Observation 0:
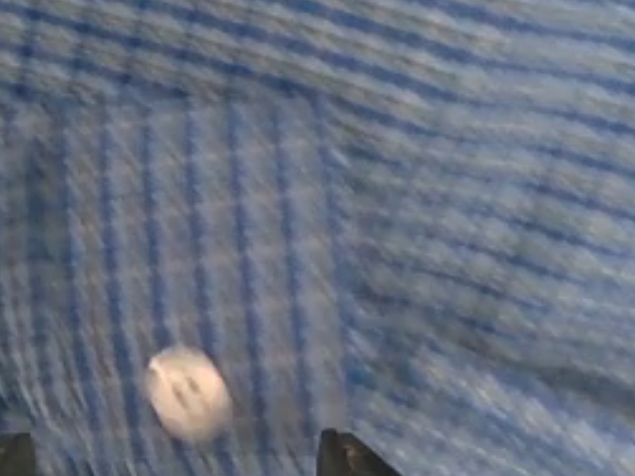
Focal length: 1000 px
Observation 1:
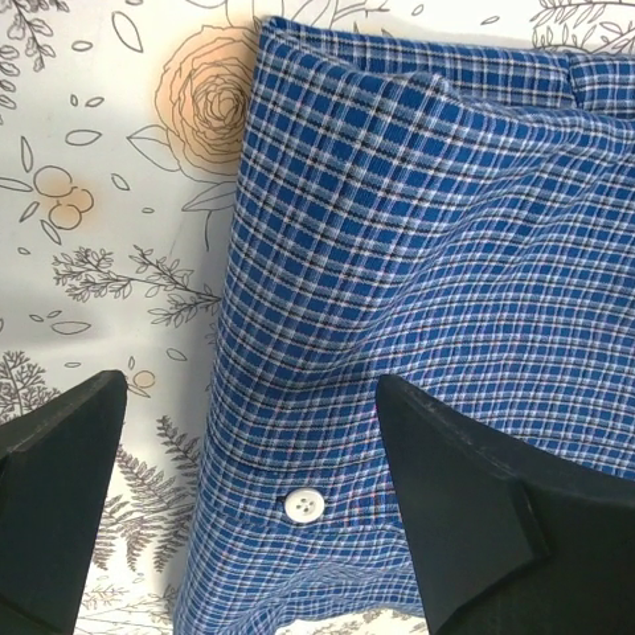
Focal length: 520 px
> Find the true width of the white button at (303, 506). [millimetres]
about 13 millimetres
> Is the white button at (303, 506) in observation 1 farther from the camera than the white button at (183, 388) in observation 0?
no
